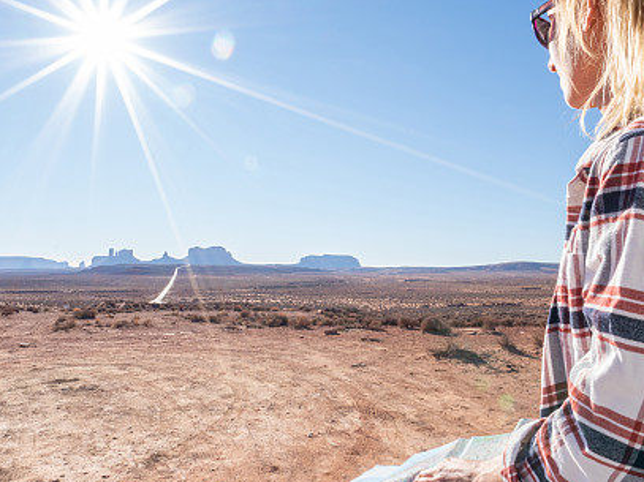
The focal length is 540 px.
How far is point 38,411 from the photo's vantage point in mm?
6976

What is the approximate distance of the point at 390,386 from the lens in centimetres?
852

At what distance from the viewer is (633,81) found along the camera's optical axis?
3.35 ft

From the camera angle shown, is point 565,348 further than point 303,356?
No

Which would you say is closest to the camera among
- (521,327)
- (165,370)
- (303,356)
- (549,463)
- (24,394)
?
(549,463)

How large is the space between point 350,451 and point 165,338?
9.98 meters

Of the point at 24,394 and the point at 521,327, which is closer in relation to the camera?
the point at 24,394

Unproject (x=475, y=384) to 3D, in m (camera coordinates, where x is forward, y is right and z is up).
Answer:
(8.66, 2.58, -2.42)

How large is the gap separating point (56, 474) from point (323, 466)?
2414 millimetres

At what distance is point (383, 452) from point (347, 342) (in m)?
8.53

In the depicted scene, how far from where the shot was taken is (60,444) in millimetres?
5753

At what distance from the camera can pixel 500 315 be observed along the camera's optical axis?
2203 centimetres

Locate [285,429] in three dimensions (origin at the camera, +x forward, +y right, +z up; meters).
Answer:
(6.32, -0.40, -2.24)

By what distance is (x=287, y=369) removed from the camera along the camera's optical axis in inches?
396

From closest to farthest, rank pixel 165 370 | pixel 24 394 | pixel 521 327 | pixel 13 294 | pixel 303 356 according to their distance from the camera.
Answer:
1. pixel 24 394
2. pixel 165 370
3. pixel 303 356
4. pixel 521 327
5. pixel 13 294

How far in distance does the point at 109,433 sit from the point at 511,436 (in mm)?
5938

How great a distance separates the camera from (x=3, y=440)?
19.3 ft

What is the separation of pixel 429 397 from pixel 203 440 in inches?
135

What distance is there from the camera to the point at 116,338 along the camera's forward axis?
14391 mm

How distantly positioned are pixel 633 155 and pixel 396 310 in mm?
28098

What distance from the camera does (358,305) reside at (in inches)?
1348

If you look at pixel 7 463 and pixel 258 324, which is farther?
pixel 258 324

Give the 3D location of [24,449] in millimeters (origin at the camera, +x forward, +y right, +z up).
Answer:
(5601, -2963, -2121)
